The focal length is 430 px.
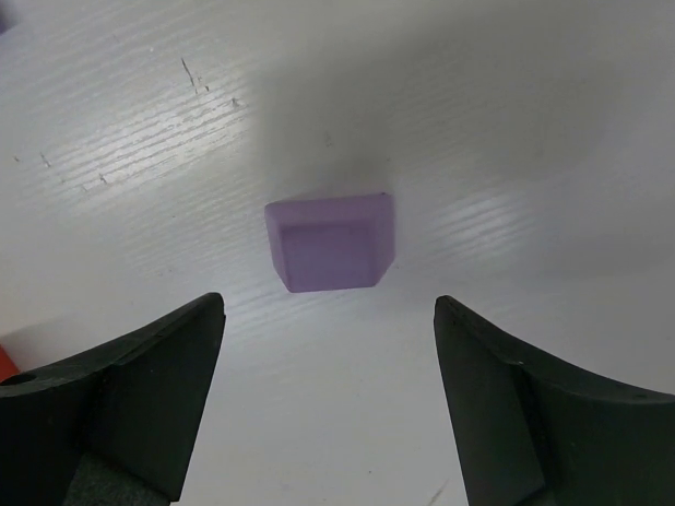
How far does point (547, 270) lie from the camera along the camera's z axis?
0.617ft

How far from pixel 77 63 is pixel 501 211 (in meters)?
0.171

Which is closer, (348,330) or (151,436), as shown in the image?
(151,436)

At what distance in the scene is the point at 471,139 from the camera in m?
0.164

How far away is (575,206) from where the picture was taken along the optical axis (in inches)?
6.87

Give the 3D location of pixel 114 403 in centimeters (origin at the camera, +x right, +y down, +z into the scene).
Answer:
(-4.2, 2.9, 8.1)

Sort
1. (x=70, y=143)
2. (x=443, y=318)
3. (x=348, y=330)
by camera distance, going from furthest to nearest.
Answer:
(x=348, y=330), (x=70, y=143), (x=443, y=318)

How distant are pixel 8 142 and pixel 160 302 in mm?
86

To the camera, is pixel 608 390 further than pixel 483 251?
No

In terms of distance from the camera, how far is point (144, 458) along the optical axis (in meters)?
0.094

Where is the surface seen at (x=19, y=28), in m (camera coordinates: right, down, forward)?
(-0.111, -0.078, 0.149)

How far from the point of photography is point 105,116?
0.530ft

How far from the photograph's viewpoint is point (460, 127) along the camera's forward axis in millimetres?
161

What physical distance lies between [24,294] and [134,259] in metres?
0.058

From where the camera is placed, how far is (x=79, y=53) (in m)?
0.152

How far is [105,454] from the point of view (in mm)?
79

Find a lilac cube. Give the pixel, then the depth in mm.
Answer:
(331,242), 164 mm

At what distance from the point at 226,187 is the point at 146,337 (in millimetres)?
85
